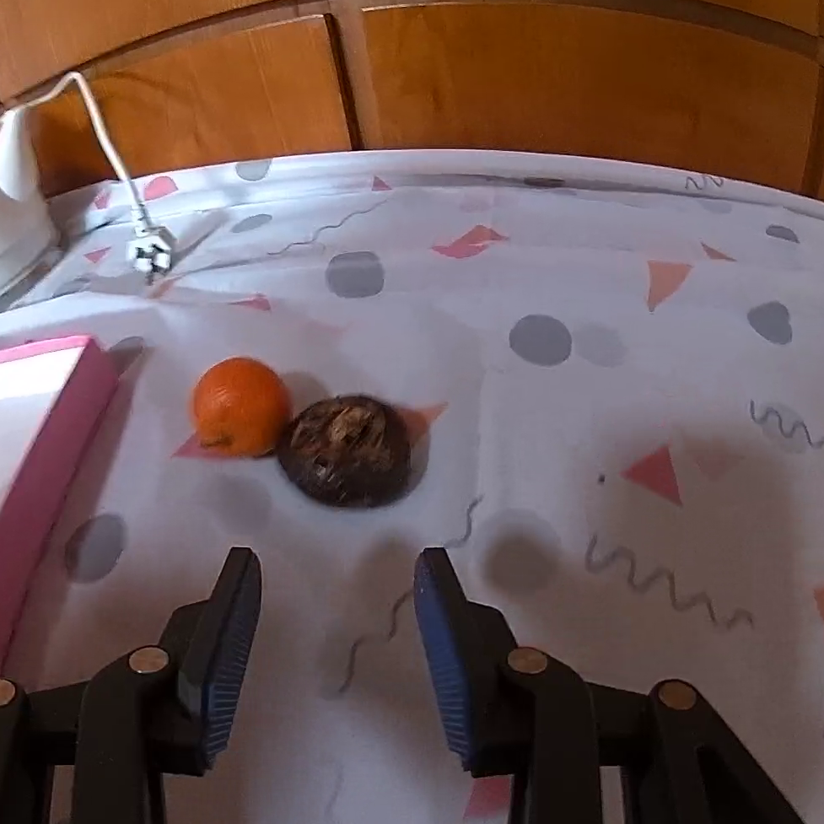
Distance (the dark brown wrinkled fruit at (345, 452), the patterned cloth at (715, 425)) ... 15.8 cm
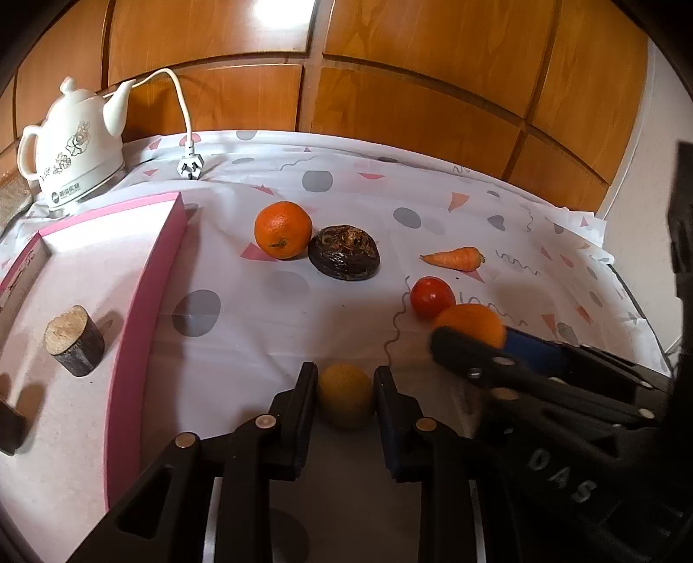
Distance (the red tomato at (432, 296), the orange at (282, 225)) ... 10.1 cm
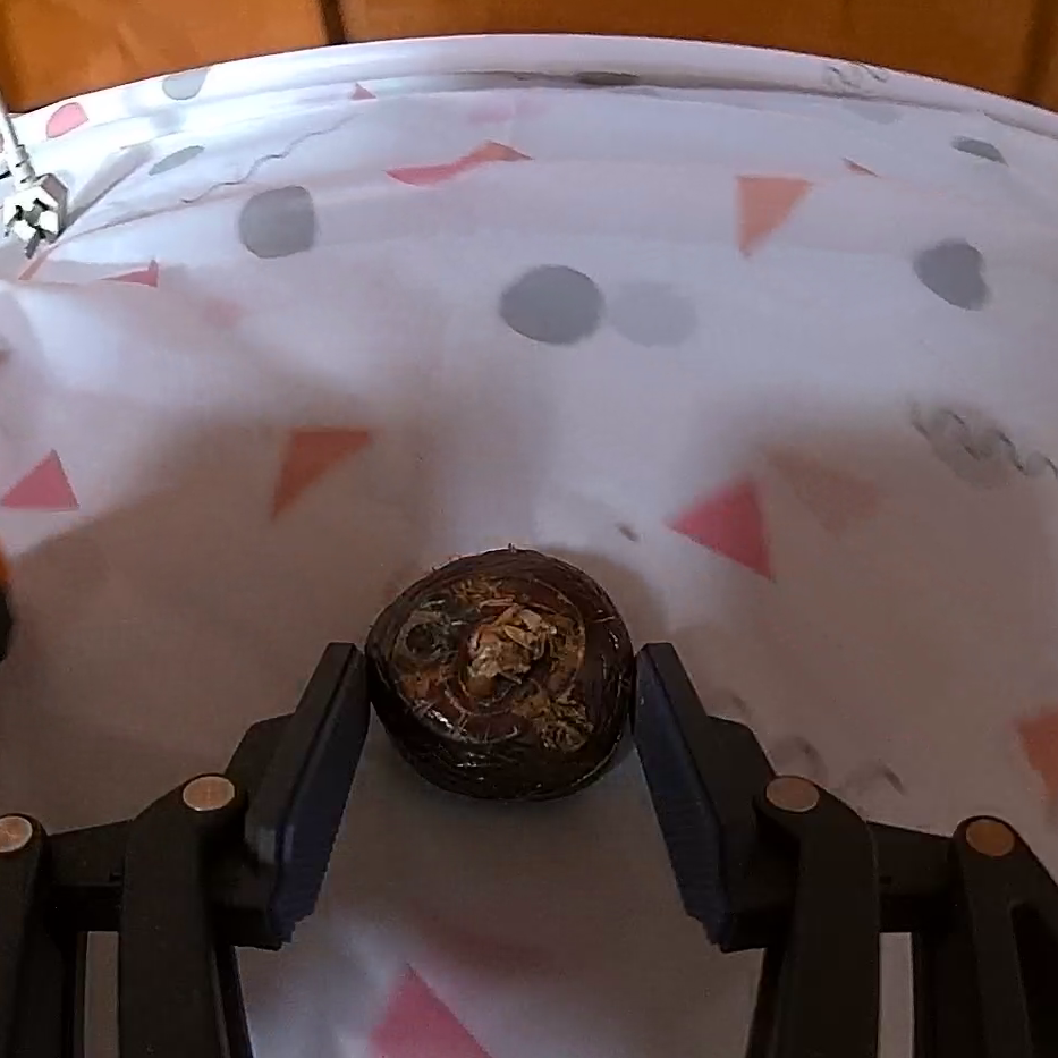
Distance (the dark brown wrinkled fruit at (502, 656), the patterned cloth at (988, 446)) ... 14.8 cm
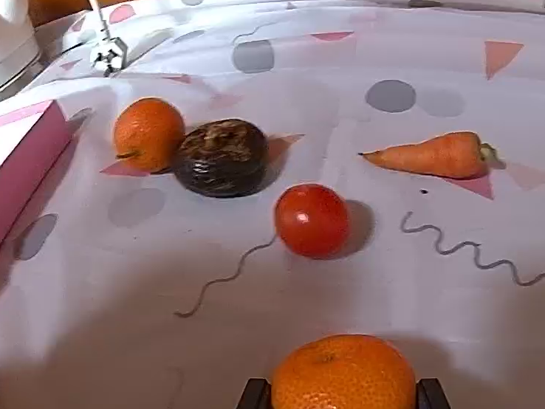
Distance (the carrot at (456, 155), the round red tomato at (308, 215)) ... 7.8 cm
